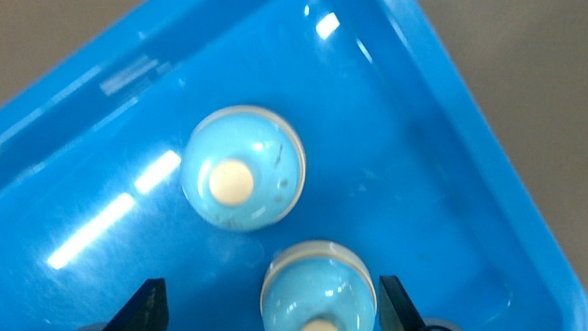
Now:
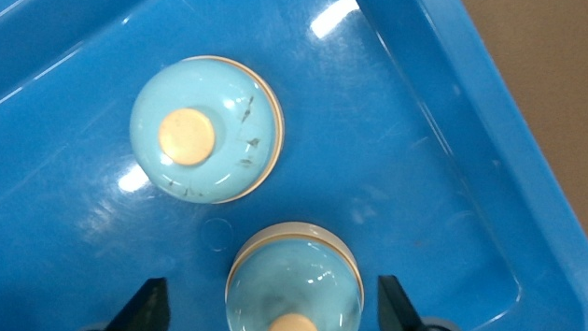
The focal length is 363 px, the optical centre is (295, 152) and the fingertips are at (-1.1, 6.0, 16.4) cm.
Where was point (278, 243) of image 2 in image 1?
[304, 261]
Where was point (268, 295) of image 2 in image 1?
[298, 304]
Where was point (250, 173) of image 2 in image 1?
[281, 206]
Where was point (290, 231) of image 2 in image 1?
[313, 250]
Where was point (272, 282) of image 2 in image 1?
[301, 294]
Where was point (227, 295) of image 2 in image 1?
[262, 305]
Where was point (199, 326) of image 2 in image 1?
[238, 330]
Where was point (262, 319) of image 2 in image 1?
[294, 324]
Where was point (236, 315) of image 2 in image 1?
[272, 321]
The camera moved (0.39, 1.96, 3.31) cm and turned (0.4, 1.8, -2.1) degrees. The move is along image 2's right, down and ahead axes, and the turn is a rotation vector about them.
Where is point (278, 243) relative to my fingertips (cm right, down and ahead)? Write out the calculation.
In image 1: (304, 261)
Lens distortion: small
With the camera's turn undone = (304, 261) rotated by (-0.4, -1.8, 2.1) degrees = (289, 264)
Disparity in y = 264 - 243 = 21 px
Pixels from centre = 264 - 152 = 112 px
Depth = (focal length · move down - pixels from centre · move ahead) / disparity = (363 · 1.96 - 112 · 3.31) / 21 = (711.48 - 370.72) / 21 = 340.76 / 21 = 16.2 cm
Right of the camera = (x - centre x) · depth / focal length = (278 - 295) · 16.2 / 363 = -0.8 cm
Down from the camera = (y - centre y) · depth / focal length = (243 - 152) · 16.2 / 363 = 4.1 cm
From the fingertips = (right, down, depth) - fingertips = (-0.8, 4.1, 16.2) - (-1.1, 6.0, 16.4) = (0.3, -1.9, -0.2) cm
Would closing now pinch that exact spot? no
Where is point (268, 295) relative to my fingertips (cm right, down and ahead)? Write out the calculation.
In image 1: (298, 304)
Lens distortion: small
With the camera's turn undone = (298, 304) rotated by (-0.4, -1.8, 2.1) degrees = (281, 307)
Disparity in x = 281 - 268 = 13 px
Pixels from centre = 281 - 295 = -14 px
Depth = (focal length · move right - pixels from centre · move ahead) / disparity = (363 · 0.39 - (-14) · 3.31) / 13 = (141.57 - (-46.34)) / 13 = 187.91 / 13 = 14.5 cm
Right of the camera = (x - centre x) · depth / focal length = (268 - 295) · 14.5 / 363 = -1.1 cm
Down from the camera = (y - centre y) · depth / focal length = (295 - 152) · 14.5 / 363 = 5.7 cm
From the fingertips = (right, down, depth) - fingertips = (-1.1, 5.7, 14.5) - (-1.1, 6.0, 16.4) = (0.0, -0.3, -1.9) cm
Would closing now pinch that exact spot? yes
